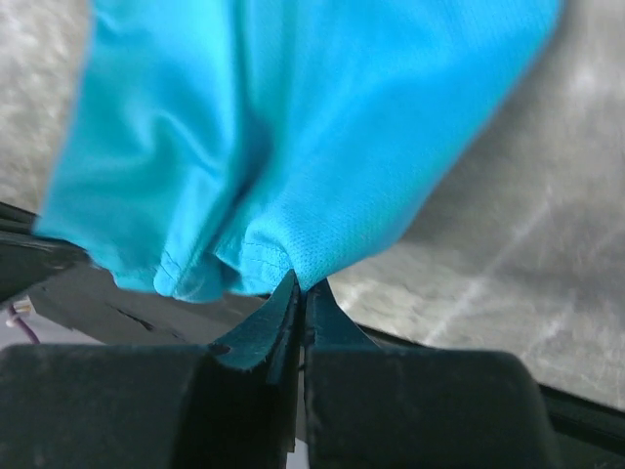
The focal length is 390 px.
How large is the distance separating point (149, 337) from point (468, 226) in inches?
10.84

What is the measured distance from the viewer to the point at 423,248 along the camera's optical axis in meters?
0.178

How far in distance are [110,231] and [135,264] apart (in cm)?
2.1

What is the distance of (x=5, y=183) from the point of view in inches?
13.59

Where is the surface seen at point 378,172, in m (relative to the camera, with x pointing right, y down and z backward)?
(0.020, -0.021, -0.133)

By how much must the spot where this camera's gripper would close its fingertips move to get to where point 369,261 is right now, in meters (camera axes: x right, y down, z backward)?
(0.030, -0.004, -0.045)

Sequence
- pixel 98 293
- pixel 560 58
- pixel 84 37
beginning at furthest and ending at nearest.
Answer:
pixel 98 293, pixel 84 37, pixel 560 58

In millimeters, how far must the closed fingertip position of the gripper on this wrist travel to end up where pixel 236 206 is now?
59

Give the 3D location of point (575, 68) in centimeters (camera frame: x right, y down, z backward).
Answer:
(8.5, -5.4, -12.6)

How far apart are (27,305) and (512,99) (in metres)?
0.502

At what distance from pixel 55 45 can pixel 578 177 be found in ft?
0.979

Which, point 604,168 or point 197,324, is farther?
point 197,324

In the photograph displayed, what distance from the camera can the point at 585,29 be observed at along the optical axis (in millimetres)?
121

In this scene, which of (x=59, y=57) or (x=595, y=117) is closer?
(x=595, y=117)

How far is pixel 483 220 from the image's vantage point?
0.525 ft

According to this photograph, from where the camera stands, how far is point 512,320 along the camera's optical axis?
0.171m

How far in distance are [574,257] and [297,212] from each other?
11.0 cm

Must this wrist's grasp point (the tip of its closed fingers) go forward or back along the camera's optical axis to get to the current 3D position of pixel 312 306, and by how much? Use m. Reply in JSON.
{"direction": "back", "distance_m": 0.044}

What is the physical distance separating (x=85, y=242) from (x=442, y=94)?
0.184 metres

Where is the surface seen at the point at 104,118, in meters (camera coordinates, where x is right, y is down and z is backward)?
(-0.111, -0.059, -0.196)

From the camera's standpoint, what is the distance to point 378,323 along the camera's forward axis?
0.208 m

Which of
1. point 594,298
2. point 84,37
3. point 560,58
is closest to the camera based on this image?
point 560,58

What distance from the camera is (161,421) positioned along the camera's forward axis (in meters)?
0.030

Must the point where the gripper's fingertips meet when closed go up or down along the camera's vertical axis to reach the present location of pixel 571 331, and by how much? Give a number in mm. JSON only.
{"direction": "down", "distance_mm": 24}

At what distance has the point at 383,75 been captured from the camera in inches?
5.74

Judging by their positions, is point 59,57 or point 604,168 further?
point 59,57

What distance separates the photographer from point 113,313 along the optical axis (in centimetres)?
33.5
